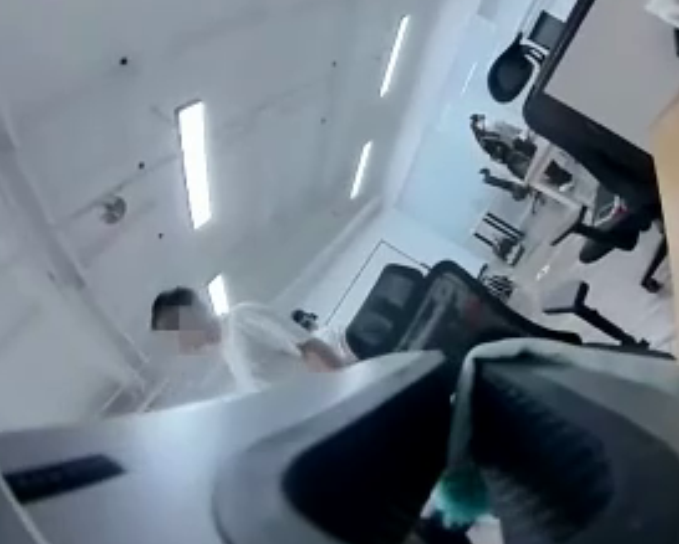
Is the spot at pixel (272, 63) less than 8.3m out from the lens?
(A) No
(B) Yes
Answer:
B
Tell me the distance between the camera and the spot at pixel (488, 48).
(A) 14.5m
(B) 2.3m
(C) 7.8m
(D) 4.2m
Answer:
D
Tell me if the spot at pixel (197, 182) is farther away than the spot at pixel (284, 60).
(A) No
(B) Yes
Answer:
A
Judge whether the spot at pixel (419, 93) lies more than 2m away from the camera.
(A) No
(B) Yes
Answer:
B
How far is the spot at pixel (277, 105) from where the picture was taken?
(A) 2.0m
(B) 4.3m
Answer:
B
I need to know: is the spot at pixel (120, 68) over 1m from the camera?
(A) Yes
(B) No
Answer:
A
